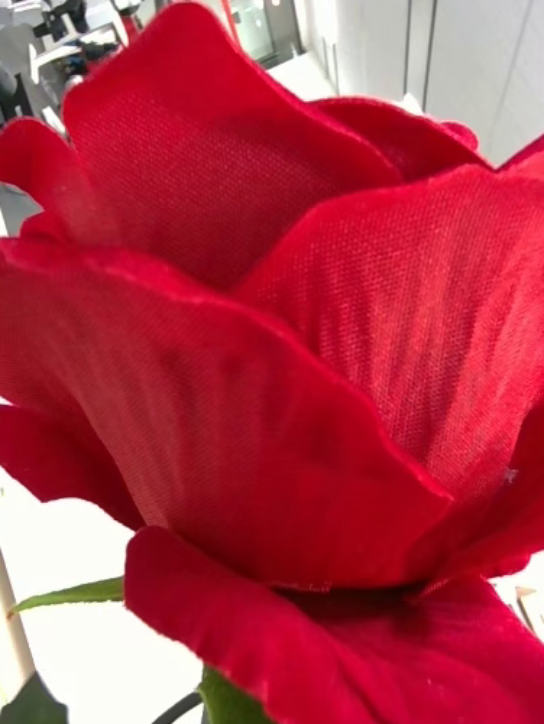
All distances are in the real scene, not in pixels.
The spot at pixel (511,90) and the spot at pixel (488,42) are 1.0 ft apart.
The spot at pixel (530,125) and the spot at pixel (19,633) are 12.4 ft apart.
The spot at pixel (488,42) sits 11.3 ft from the camera.
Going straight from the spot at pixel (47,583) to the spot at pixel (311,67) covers 22.1 ft.
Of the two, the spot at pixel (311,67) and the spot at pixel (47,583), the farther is the spot at pixel (311,67).
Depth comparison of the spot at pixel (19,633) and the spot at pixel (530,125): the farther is the spot at pixel (530,125).
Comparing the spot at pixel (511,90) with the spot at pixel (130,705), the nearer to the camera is the spot at pixel (130,705).
